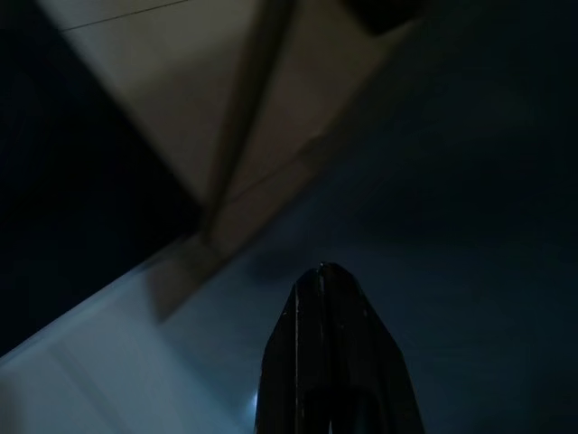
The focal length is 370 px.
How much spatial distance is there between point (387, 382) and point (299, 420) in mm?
19

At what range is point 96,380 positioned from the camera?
69.2 centimetres

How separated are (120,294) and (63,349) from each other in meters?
0.137

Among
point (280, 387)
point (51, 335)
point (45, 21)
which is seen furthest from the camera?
point (45, 21)

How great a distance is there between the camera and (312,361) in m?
0.074

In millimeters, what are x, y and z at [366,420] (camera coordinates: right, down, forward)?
(14, 38, 67)

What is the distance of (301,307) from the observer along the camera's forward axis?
8.9 centimetres

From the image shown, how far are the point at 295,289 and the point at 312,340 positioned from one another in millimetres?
20

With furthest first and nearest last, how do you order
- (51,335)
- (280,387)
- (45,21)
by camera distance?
(45,21) → (51,335) → (280,387)

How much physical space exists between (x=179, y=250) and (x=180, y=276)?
0.195 ft

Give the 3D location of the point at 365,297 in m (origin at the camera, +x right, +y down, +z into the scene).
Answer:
(0.019, 0.021, 0.091)

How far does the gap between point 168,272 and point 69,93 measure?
506 millimetres

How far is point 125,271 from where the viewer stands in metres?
0.806

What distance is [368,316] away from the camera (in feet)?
0.275

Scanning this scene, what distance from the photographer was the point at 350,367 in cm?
7.3

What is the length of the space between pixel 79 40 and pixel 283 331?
1.135 meters

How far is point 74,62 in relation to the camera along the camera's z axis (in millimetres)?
920

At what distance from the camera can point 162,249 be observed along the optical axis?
84.0 centimetres

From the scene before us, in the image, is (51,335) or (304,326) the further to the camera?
(51,335)

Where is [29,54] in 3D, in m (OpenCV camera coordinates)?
(-0.630, -0.382, 0.879)

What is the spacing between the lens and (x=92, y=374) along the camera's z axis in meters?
0.694

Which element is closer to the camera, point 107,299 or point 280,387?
point 280,387
